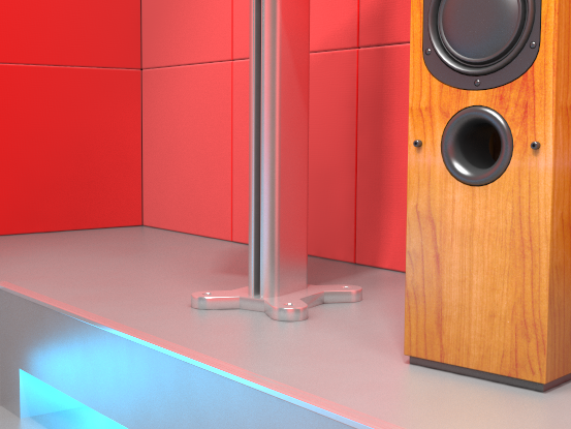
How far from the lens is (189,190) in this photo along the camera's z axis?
8.88ft

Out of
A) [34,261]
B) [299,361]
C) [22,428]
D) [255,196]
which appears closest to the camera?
[299,361]

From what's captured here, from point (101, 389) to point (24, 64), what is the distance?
145cm

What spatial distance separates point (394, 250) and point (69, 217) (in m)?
1.16

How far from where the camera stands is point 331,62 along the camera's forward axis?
7.17ft

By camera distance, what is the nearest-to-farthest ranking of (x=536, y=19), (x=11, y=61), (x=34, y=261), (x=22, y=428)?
(x=536, y=19)
(x=22, y=428)
(x=34, y=261)
(x=11, y=61)

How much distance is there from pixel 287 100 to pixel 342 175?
0.60m

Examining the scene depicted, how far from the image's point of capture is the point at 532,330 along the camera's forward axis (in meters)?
1.13

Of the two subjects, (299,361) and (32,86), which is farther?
(32,86)

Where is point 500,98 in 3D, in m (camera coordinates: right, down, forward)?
(0.26, -0.14, 1.14)

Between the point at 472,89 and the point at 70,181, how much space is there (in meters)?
1.80

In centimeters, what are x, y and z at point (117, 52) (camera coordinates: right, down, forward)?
(-53, -51, 283)

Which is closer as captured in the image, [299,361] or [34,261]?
[299,361]

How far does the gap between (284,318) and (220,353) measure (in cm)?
23

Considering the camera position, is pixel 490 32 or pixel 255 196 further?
pixel 255 196

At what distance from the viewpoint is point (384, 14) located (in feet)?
6.70

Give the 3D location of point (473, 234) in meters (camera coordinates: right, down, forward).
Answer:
(0.24, 0.02, 1.17)

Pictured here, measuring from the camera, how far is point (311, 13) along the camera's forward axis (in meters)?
2.23

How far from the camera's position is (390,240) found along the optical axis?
206 cm

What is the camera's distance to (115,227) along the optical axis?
2877mm

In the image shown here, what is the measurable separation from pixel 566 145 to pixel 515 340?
246mm

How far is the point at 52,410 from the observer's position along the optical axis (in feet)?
5.94

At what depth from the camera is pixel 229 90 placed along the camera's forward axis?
2517 millimetres
